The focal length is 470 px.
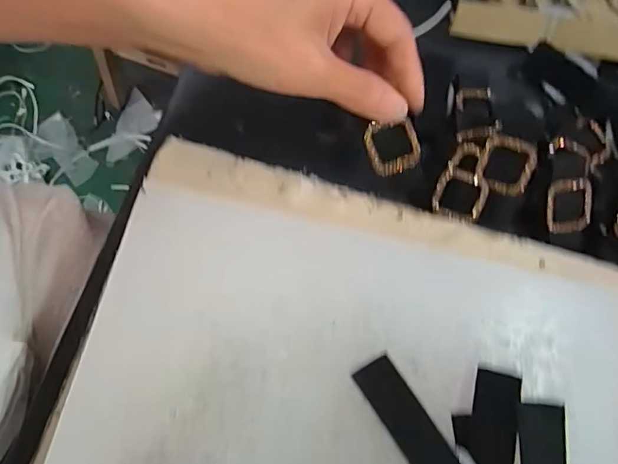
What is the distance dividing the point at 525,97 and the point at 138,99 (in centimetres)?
96.9

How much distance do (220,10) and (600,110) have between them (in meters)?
0.243

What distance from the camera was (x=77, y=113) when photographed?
1097 millimetres

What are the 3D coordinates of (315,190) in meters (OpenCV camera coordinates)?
(0.004, -0.023, 0.267)

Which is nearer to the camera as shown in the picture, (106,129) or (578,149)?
(578,149)

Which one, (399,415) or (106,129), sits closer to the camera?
(399,415)

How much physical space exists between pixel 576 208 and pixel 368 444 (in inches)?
7.01

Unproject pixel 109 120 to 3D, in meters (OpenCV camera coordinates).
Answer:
(-0.461, -0.257, 1.094)

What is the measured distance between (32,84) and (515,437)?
49.35 inches

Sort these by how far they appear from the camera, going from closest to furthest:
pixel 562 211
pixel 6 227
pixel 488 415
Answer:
1. pixel 488 415
2. pixel 562 211
3. pixel 6 227

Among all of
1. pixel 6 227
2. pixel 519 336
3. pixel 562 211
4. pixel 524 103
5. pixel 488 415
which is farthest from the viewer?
pixel 6 227

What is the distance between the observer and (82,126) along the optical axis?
1091mm

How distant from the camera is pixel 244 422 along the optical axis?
216 mm

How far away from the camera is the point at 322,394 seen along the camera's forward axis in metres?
0.218

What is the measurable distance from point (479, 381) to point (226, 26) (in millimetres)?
199

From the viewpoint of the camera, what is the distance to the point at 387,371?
0.713 feet

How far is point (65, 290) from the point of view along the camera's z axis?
1.177ft

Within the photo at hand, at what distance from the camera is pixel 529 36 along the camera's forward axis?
313mm

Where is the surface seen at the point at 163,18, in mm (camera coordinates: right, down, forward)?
(-66, -97, 215)

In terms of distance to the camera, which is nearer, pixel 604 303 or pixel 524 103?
pixel 604 303

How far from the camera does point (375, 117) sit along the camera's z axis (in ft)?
0.834

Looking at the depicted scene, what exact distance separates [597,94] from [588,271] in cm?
12.2

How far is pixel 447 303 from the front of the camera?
0.776 feet
